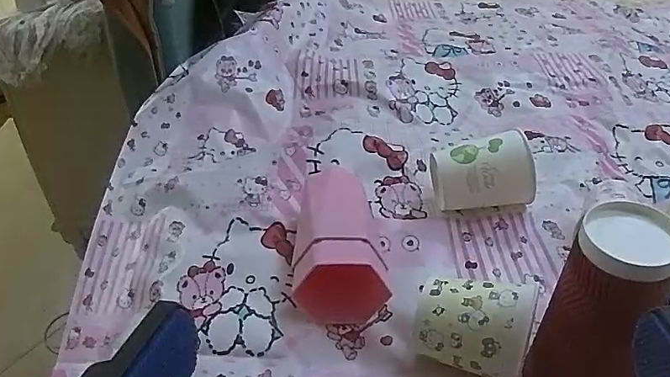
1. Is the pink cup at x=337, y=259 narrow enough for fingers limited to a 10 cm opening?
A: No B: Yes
B: Yes
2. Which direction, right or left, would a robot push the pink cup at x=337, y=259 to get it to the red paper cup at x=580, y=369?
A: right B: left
A: right
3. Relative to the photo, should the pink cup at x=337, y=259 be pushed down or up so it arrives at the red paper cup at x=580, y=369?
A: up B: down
B: down
